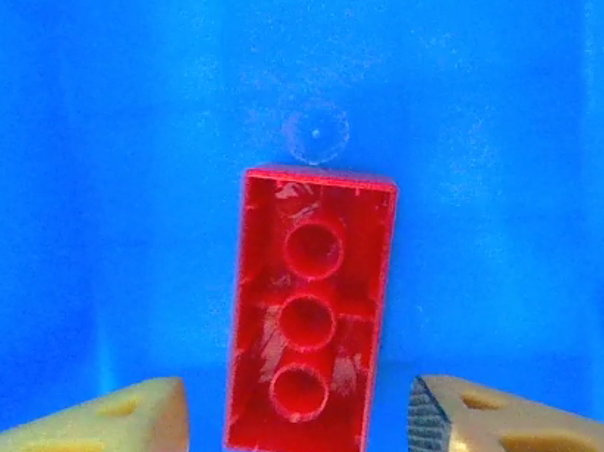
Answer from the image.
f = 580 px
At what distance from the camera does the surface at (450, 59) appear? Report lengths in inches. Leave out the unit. 5.3
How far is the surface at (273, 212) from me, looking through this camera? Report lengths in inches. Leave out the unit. 5.1
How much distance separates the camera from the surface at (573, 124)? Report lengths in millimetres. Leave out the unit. 134
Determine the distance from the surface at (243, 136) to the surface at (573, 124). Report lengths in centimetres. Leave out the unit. 7.8
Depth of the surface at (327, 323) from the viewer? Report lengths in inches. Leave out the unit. 5.1
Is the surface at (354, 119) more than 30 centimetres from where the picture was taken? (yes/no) No
